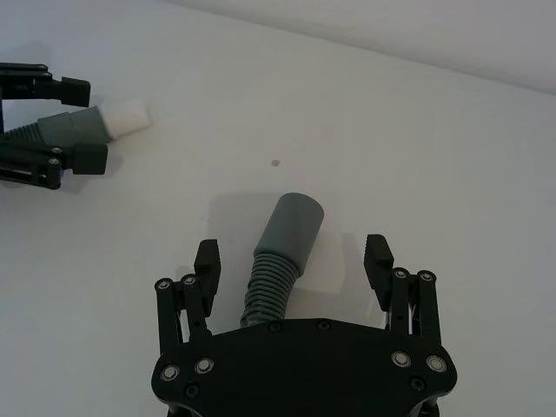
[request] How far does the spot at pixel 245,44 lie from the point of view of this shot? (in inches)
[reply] 13.2
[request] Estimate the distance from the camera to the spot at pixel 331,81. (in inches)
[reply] 11.7
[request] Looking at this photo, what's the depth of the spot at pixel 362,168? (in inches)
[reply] 9.4
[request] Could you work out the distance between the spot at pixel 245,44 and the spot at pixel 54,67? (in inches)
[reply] 6.9
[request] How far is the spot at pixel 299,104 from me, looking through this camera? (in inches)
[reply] 11.1
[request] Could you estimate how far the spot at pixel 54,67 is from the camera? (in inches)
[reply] 11.9
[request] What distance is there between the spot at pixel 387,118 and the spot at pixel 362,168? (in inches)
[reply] 2.3
